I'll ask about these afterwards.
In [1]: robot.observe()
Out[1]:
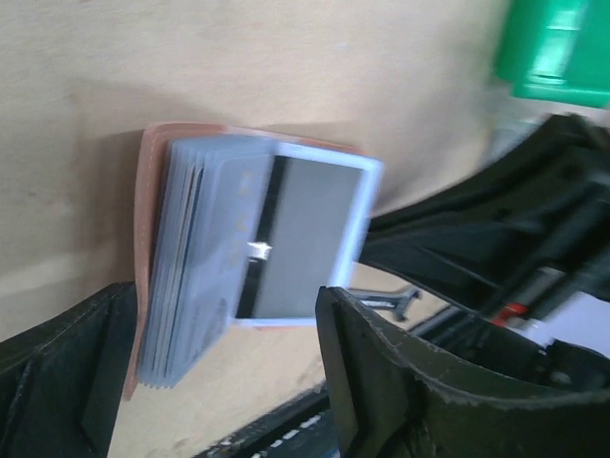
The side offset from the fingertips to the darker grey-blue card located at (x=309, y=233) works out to 0.038 m to the right.
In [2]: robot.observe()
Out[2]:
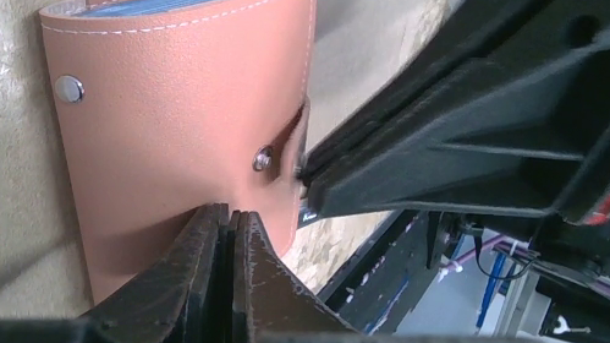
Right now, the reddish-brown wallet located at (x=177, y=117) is 0.037 m from the gripper tips.
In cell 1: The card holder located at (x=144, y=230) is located 0.037 m from the end effector's fingertips.
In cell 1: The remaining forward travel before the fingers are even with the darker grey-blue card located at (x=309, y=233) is 0.059 m.
